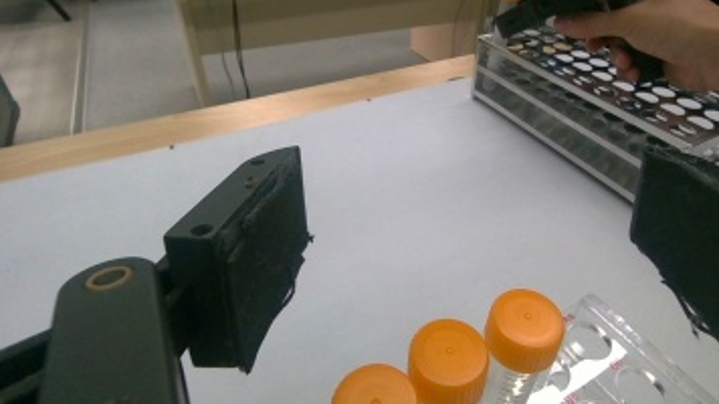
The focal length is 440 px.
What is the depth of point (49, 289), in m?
0.263
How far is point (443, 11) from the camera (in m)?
1.792
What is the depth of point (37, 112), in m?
1.768
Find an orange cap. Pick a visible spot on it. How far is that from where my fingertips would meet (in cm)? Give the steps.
Where the fingertips would meet: at (462, 173), depth ≈ 11.2 cm
Orange cap: at (449, 356), depth ≈ 10.9 cm
Ahead = object depth - fingertip depth = 10.9 - 11.2 = -0.3 cm
Right of the fingertips ≈ -0.3 cm
Down from the fingertips ≈ 4.6 cm
Total distance = √(ahead² + right² + down²) = √((-0.3)² + (-0.3)² + 4.6²) = 4.6 cm
